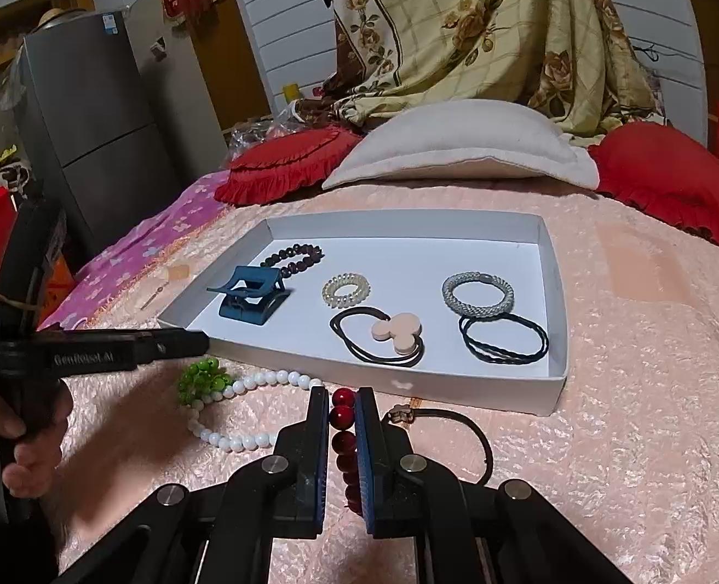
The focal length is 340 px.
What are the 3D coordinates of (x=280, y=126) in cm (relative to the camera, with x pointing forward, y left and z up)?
(102.8, 25.8, 56.7)

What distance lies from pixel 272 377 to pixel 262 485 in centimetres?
17.3

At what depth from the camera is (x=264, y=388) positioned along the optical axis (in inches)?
9.15

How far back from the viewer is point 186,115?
4.851ft

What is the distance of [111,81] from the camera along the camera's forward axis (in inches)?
38.92

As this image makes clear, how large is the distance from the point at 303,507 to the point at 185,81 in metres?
1.941

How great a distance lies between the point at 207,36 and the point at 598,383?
1.777 meters

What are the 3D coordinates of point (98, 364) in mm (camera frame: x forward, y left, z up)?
(131, 132, -35)

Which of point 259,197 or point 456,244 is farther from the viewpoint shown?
point 259,197

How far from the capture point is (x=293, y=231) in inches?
16.72

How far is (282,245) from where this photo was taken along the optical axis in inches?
16.62

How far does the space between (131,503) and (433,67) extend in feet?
3.721

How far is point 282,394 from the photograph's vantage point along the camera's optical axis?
225 mm

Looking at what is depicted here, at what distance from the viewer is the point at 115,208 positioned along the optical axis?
1.155 metres

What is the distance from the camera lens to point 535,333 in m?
0.220

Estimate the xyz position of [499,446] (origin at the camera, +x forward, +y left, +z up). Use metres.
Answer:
(0.161, -0.079, -0.083)

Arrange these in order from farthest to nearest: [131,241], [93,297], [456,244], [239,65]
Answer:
[239,65] → [131,241] → [93,297] → [456,244]

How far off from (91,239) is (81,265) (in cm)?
13.9

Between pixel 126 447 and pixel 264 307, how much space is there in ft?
0.568

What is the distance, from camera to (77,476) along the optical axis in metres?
0.171

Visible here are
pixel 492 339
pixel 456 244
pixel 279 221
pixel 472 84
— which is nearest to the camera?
pixel 492 339

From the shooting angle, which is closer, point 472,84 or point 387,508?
point 387,508
